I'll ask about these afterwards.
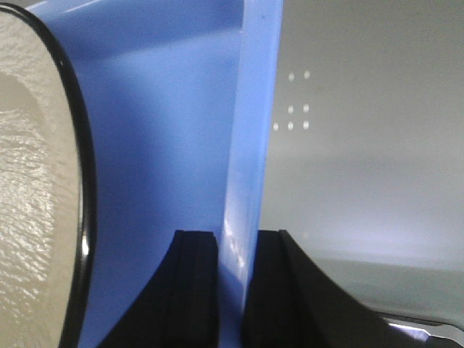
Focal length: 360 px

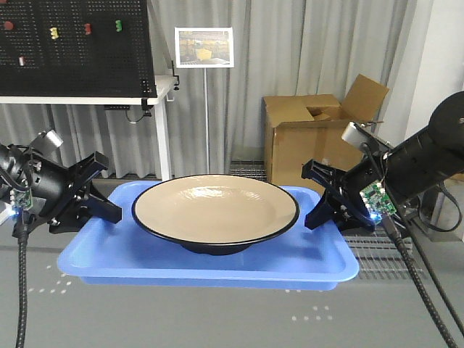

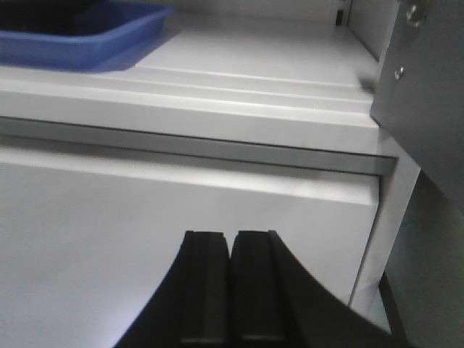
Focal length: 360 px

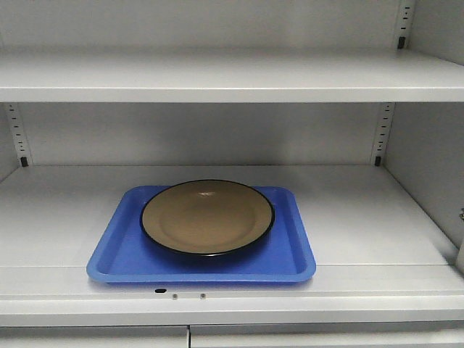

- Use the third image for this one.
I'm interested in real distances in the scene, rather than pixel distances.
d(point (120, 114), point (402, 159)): 8 inches
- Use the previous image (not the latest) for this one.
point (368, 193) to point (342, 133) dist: 3 inches
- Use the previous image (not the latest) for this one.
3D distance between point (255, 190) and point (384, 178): 4 inches
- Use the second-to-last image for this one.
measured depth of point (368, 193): 12 inches
